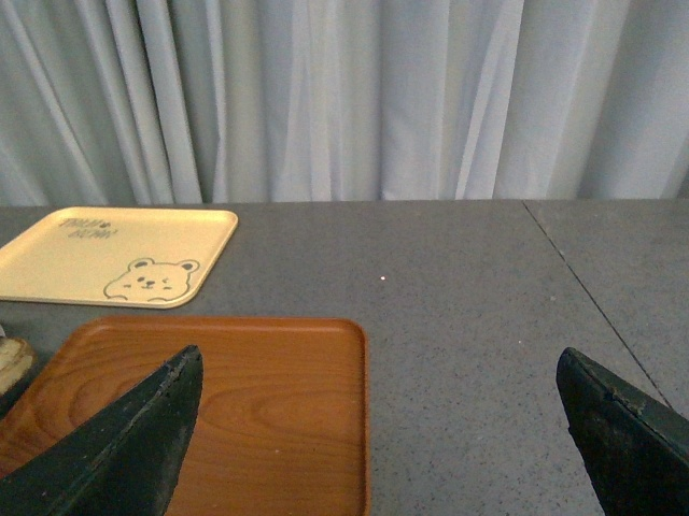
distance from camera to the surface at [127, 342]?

Approx. 443 millimetres

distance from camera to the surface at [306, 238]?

Approx. 618 millimetres

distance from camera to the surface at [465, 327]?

Approx. 456 millimetres

